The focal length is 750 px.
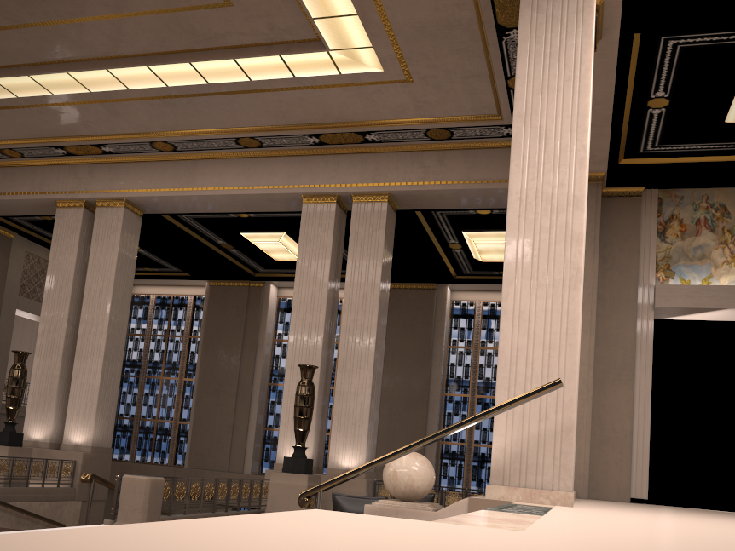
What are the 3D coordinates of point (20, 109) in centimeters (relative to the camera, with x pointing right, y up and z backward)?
(-662, 315, -1464)

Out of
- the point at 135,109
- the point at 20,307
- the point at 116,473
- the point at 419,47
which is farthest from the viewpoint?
the point at 116,473

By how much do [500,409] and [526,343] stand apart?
951 mm

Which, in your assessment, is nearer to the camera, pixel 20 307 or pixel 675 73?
pixel 675 73

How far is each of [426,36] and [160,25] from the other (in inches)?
158

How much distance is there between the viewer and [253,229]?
18.0 metres

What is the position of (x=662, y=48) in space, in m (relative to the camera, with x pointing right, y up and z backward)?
(3.59, 2.74, -9.58)

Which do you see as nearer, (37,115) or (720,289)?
(720,289)

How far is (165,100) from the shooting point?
45.3 feet

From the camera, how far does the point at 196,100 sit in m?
13.7

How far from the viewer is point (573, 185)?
276 inches

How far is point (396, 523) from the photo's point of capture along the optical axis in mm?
2372

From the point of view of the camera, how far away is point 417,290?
21.0 meters

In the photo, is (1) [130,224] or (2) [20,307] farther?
(2) [20,307]

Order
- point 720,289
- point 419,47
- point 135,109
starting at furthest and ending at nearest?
1. point 135,109
2. point 720,289
3. point 419,47

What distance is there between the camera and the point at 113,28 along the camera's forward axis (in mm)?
11912

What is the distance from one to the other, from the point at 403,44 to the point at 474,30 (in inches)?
42.6

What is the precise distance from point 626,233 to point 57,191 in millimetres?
11754

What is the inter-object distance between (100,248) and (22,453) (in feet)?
15.1

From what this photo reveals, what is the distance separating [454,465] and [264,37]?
12.6 m

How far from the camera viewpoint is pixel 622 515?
17.2 feet

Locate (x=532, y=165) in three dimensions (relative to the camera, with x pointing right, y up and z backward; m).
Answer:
(1.53, 1.01, -7.16)

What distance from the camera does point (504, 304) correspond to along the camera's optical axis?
688 cm
